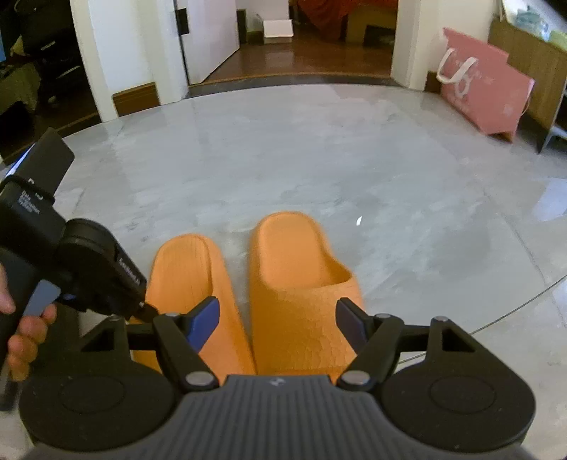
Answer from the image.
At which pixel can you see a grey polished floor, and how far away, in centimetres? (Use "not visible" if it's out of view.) 319,159, 43.6 cm
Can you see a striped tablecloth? No
